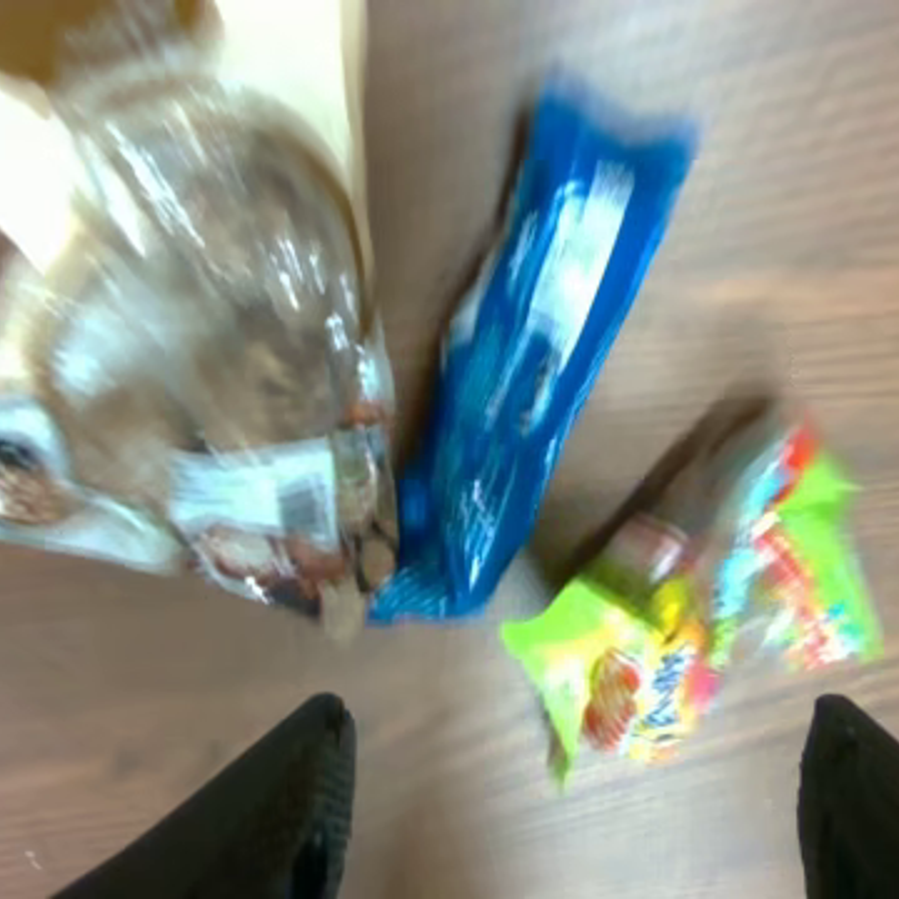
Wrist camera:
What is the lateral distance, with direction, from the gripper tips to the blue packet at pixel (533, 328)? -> Looks like 1.0 centimetres to the left.
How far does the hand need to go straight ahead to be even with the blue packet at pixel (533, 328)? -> About 16.4 centimetres along the axis.
